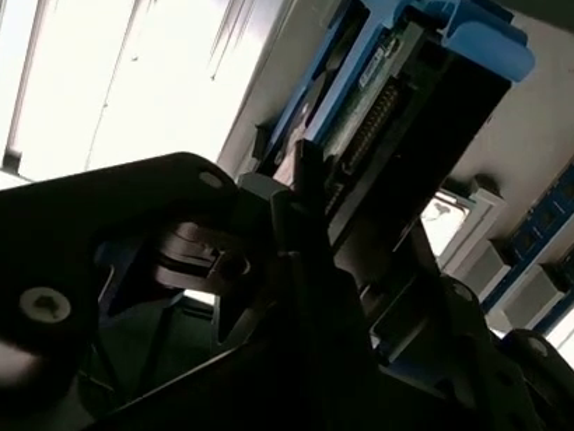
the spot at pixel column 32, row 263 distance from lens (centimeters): 8
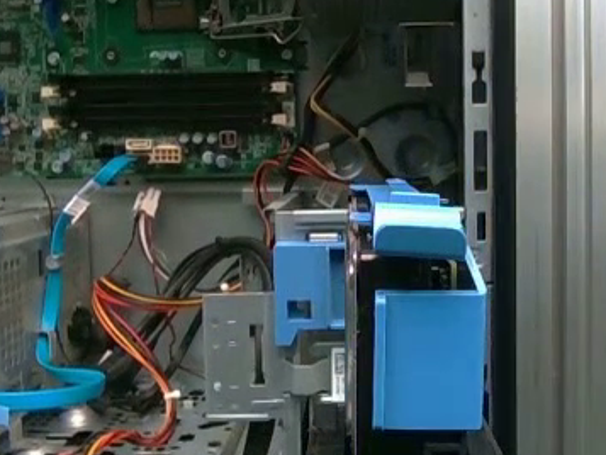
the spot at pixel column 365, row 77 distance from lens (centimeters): 45
